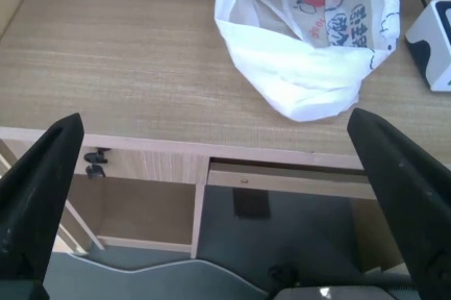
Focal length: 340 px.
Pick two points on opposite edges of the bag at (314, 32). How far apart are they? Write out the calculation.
Actual size ~ 21.7 cm
Endpoints: (221, 32), (398, 32)
Size in pixels = 398 - 221 = 177 px
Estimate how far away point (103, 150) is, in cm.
45.2
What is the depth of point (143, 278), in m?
0.99
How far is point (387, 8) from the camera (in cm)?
42.6
